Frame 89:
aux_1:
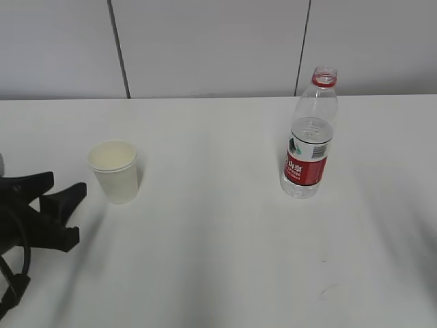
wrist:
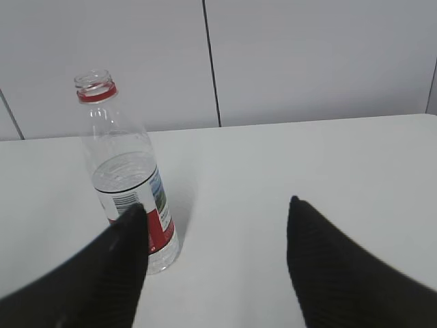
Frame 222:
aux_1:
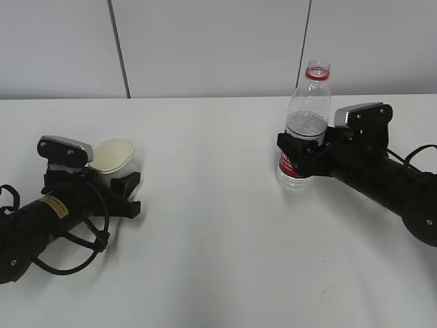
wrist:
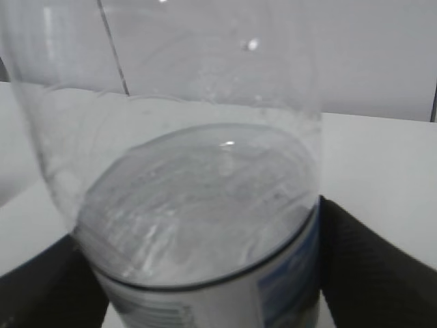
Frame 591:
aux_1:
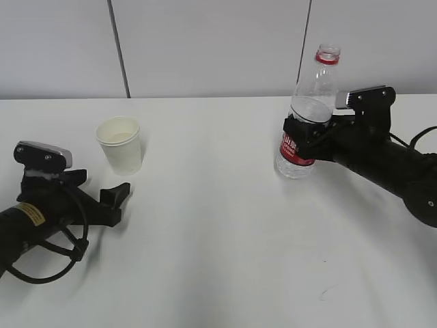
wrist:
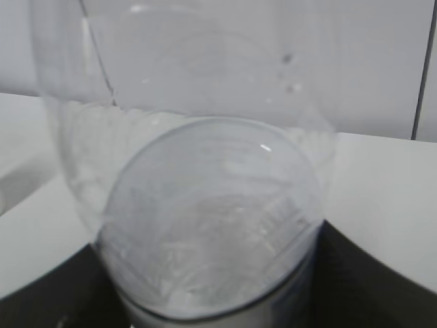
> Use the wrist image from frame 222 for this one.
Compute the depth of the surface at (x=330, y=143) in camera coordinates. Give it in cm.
31 cm.
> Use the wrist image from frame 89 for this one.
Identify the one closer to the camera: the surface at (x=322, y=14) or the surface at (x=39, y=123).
The surface at (x=322, y=14) is nearer the lens.
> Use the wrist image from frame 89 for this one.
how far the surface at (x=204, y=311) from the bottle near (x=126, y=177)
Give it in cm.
It's about 15 cm.
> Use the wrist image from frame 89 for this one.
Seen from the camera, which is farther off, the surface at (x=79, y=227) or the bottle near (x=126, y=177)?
Farther: the surface at (x=79, y=227)
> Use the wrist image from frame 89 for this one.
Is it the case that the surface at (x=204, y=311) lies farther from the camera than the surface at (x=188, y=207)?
no
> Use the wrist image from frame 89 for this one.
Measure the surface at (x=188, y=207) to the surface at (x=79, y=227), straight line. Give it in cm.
~15 cm
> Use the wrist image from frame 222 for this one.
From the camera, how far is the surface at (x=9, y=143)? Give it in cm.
Depth: 44 cm.
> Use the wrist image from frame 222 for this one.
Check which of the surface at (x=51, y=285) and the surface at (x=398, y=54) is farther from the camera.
I'd go with the surface at (x=398, y=54).
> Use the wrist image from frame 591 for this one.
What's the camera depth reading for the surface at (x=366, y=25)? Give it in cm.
I'd estimate 31 cm.
